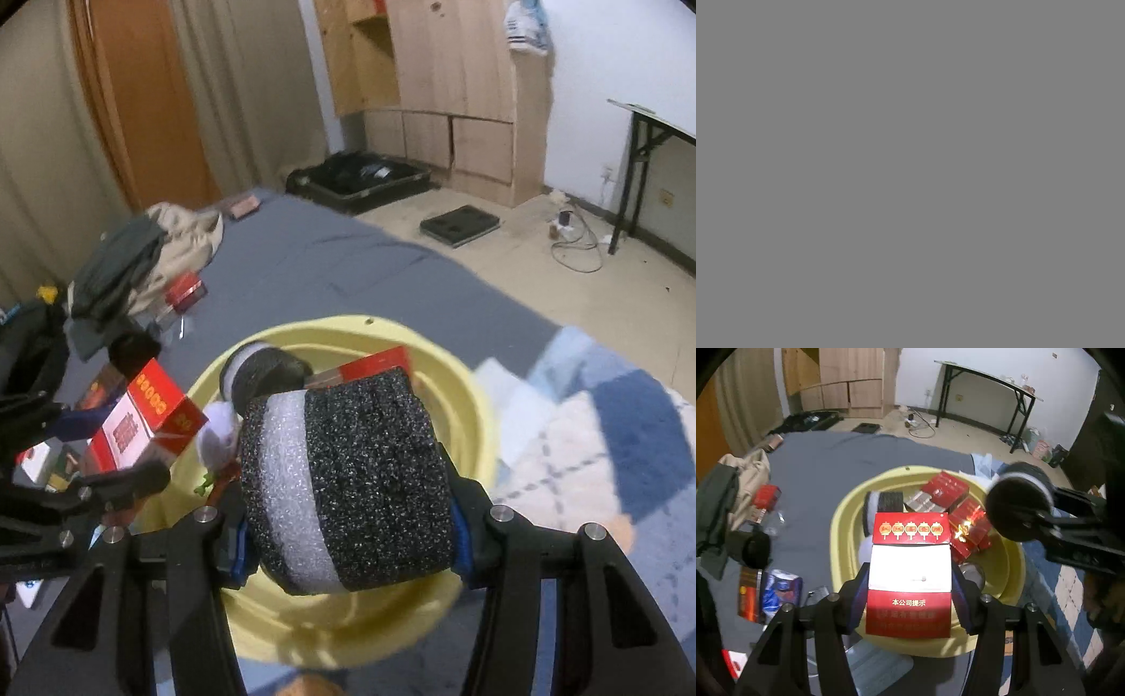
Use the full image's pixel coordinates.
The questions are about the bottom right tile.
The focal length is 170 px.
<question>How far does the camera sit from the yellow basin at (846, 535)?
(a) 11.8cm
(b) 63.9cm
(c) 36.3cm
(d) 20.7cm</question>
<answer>(d)</answer>
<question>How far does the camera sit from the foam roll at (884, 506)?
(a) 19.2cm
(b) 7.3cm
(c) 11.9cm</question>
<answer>(a)</answer>
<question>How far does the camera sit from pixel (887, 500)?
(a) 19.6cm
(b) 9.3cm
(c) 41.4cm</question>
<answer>(a)</answer>
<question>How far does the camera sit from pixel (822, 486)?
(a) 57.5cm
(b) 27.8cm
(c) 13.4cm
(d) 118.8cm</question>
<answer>(b)</answer>
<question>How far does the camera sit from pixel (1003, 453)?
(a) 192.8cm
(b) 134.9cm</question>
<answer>(b)</answer>
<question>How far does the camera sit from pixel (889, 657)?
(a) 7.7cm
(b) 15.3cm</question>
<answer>(b)</answer>
